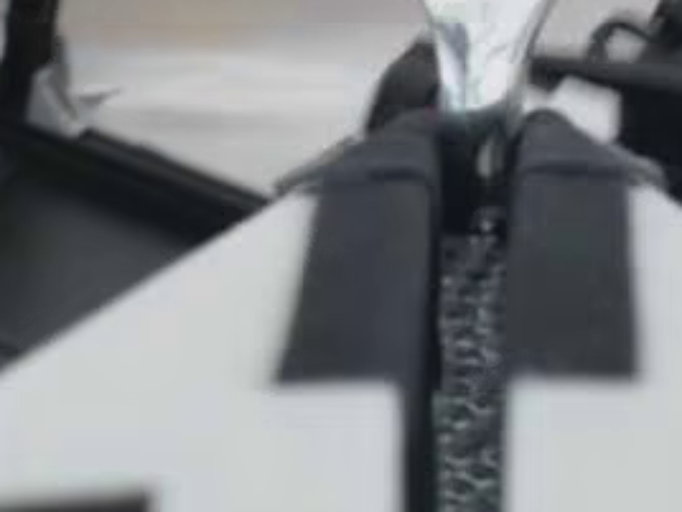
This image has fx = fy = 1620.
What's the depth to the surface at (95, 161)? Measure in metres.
0.844

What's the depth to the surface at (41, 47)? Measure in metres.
0.830

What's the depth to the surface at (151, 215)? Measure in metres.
0.838

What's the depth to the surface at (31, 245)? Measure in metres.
0.792

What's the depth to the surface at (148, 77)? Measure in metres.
0.878

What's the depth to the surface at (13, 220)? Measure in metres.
0.806

